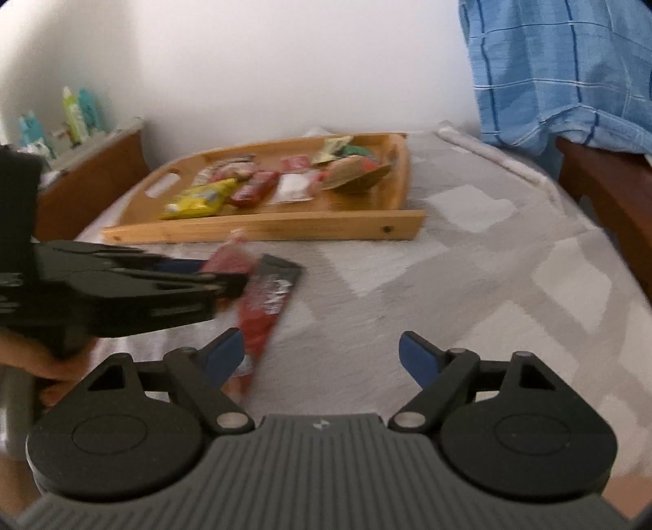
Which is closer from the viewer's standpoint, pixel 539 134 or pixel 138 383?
pixel 138 383

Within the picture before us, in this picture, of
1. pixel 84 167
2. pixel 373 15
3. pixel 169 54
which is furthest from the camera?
pixel 169 54

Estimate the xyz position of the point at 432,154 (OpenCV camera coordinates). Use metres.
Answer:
(0.167, -0.160, 0.423)

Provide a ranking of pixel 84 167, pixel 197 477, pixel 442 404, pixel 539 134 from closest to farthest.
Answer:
pixel 197 477 < pixel 442 404 < pixel 539 134 < pixel 84 167

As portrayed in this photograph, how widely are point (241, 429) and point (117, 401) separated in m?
0.031

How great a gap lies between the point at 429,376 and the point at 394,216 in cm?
16.0

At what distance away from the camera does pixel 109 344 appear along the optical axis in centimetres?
21.5

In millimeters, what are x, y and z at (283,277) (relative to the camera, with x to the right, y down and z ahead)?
(-31, 14, 238)

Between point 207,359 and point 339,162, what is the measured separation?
0.230 meters

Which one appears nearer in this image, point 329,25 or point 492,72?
point 492,72

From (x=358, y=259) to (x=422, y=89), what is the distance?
496 mm

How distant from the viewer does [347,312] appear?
0.208 m

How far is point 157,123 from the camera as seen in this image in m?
0.684

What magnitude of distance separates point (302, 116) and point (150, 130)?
44.4 centimetres

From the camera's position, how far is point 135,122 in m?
0.645

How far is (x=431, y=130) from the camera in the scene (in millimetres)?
556

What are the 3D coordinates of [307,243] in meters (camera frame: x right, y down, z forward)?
(-0.013, -0.014, 0.270)

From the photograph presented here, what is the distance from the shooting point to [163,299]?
5.02 inches

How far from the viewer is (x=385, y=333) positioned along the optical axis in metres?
0.190

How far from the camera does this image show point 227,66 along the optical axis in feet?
1.882

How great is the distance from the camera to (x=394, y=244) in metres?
0.250

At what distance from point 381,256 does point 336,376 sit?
0.107 m

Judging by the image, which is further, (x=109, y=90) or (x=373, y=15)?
(x=109, y=90)
